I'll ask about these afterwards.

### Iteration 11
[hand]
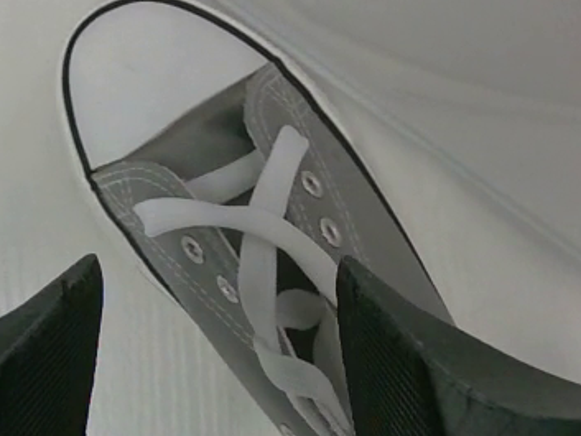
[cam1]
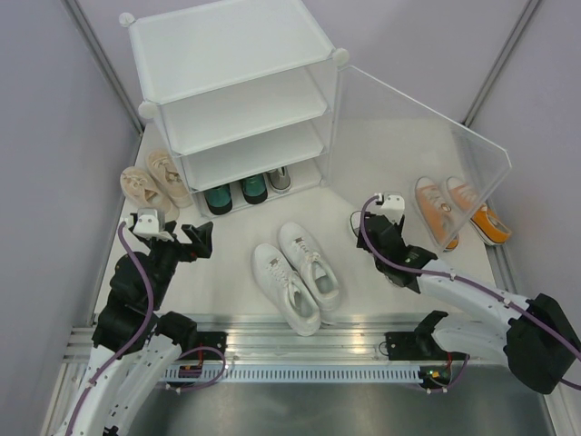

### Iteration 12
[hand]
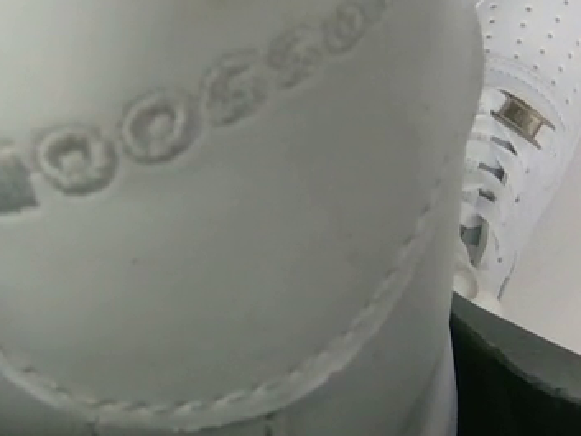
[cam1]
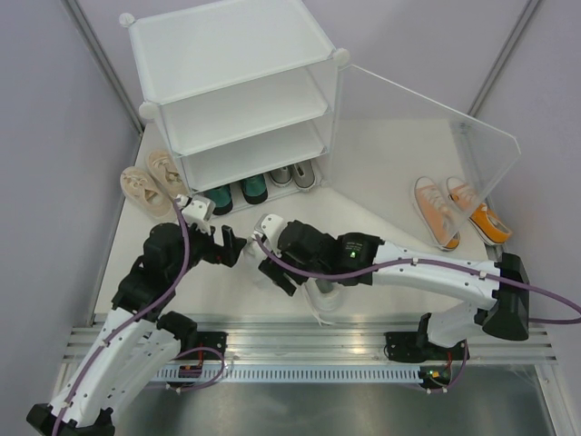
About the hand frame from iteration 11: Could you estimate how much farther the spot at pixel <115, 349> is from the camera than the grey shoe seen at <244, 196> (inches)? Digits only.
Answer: 1.6
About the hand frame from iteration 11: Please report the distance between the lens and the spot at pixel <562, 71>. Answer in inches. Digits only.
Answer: 10.3
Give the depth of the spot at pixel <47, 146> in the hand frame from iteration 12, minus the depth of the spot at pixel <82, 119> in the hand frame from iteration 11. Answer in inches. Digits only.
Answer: -6.0
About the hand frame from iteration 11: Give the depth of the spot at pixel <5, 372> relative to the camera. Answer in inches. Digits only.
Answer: 3.3
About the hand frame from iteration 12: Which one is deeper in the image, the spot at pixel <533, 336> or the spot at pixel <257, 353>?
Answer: spot at pixel <533, 336>
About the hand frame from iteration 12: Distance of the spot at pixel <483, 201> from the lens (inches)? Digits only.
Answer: 9.8
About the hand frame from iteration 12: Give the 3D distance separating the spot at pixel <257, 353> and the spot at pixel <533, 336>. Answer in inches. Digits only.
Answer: 2.0
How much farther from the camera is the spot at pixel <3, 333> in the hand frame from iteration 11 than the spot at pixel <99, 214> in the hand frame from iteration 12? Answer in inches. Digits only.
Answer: 1.4
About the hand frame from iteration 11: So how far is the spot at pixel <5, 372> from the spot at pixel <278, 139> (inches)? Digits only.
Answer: 5.1
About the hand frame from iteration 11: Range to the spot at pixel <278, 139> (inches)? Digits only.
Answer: 7.8
